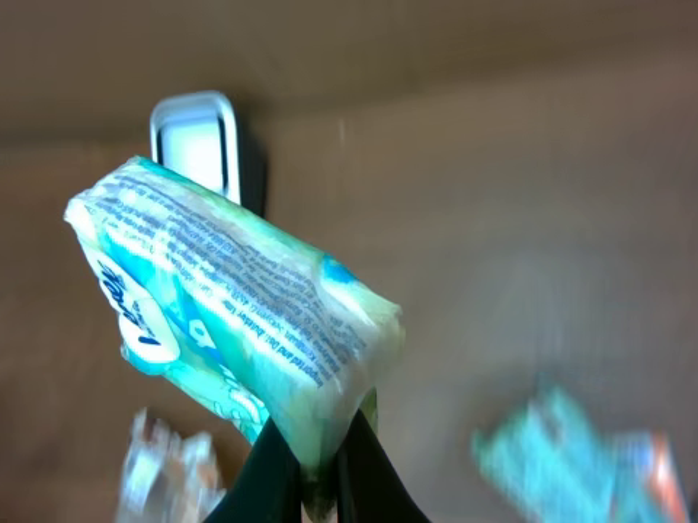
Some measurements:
From the camera, how far is pixel (659, 238) in centimeters? Round it. Digits only.
36
How far are pixel (119, 99) and pixel (181, 160) from each other in centimeters? Round it. Digits only.
16
Estimate the distance from the camera to pixel (473, 221). (Unit: centimeters) Round it. Digits only.
41
How much distance separates the camera from pixel (679, 54) in centimeters? Round it. Digits only.
39
What's the depth to pixel (457, 315) in centimeters? Round it. Digits only.
39
Is the camera closer to pixel (119, 99) than to pixel (541, 76)? (yes/no)
No
